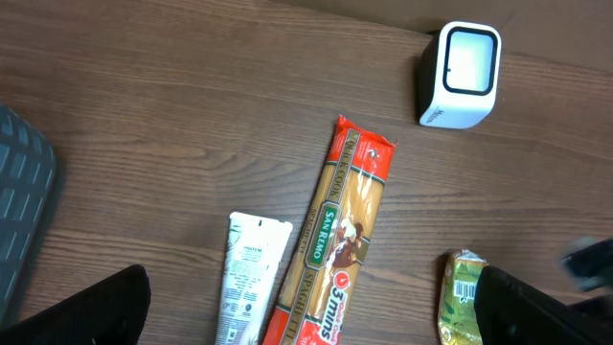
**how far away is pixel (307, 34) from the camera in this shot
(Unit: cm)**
47.2

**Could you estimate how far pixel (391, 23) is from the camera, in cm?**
49.6

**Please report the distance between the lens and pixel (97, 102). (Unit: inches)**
15.7

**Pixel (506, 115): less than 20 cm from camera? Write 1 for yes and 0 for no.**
0

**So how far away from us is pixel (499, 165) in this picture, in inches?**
18.2

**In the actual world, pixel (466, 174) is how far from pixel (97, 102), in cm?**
51.6

